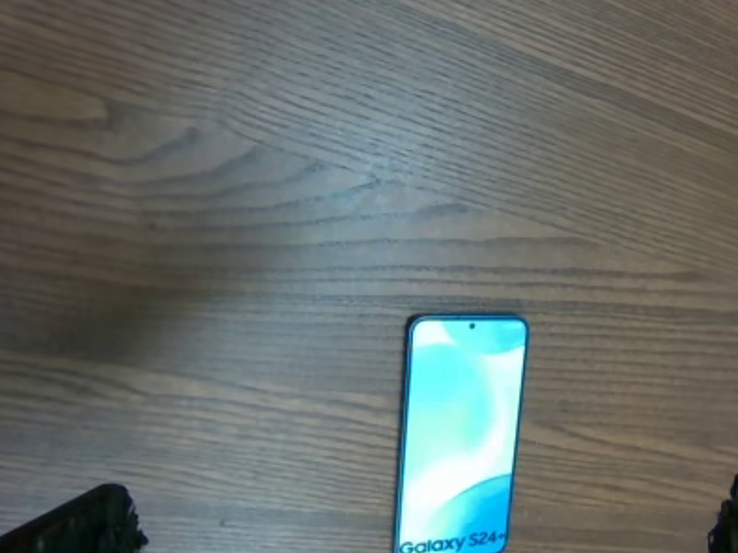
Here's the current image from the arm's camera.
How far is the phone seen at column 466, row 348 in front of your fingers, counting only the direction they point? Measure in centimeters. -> 23.9 centimeters along the approach axis.
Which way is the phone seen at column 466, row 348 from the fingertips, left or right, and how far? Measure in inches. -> From here, 0.7 inches to the right.
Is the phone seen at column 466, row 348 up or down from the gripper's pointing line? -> The gripper should go down.
